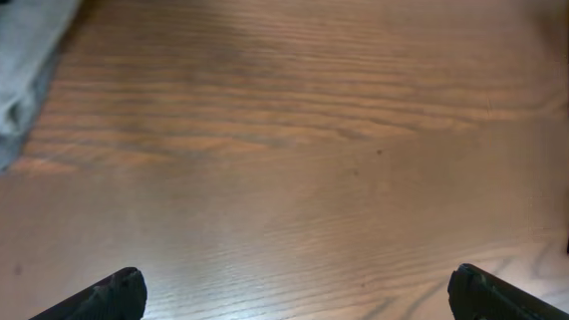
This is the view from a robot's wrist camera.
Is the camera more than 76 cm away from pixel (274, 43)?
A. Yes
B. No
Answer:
B. No
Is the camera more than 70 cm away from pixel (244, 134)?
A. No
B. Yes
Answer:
A. No
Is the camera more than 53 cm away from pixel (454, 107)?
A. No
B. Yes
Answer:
A. No
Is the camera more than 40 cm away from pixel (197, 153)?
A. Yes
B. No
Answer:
B. No
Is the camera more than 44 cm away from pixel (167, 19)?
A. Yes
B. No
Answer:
B. No
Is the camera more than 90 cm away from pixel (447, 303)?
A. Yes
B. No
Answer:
B. No
